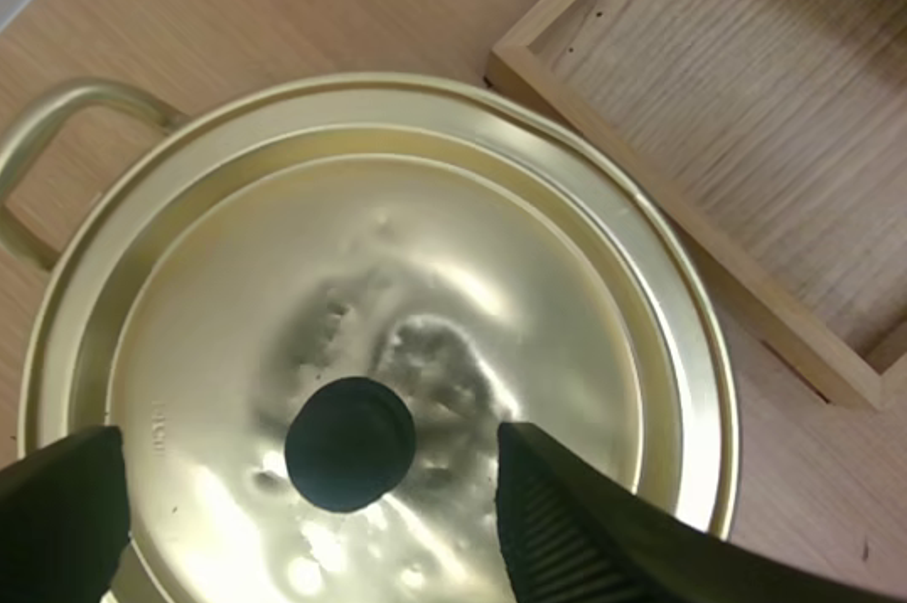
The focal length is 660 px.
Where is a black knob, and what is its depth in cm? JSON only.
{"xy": [349, 443], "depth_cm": 13.0}
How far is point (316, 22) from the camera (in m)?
0.24
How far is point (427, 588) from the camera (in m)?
0.15
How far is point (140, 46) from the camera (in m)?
0.25
